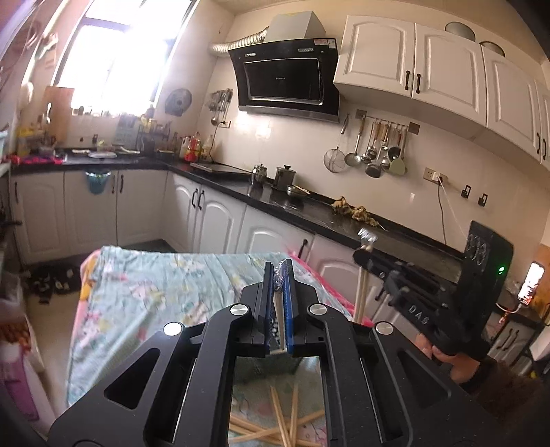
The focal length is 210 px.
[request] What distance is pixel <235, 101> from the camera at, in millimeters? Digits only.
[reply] 1771
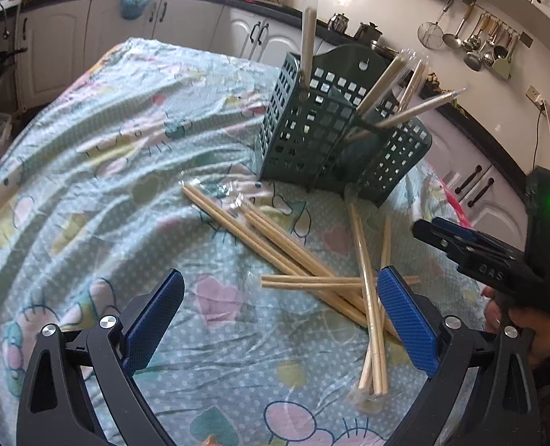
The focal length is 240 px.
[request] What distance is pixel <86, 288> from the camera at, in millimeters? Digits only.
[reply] 116
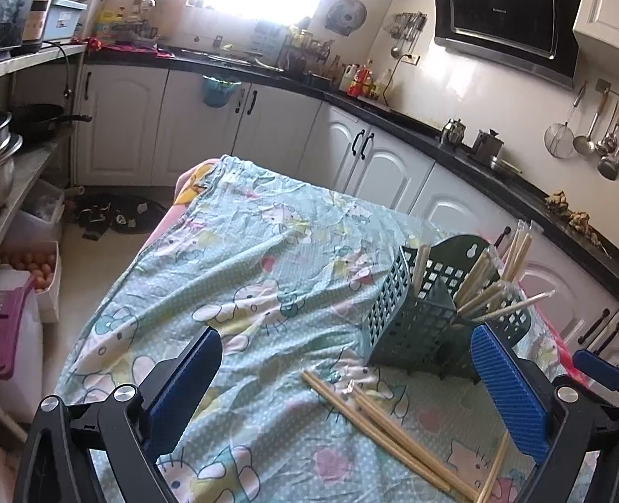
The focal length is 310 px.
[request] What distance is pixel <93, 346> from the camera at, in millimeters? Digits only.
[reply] 226
